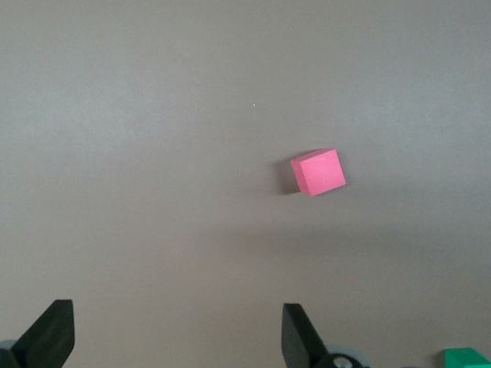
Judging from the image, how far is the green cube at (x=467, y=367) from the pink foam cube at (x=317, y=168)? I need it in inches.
17.4 inches.
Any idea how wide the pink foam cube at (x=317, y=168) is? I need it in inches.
2.7 inches.
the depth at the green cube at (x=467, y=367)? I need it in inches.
24.0 inches.
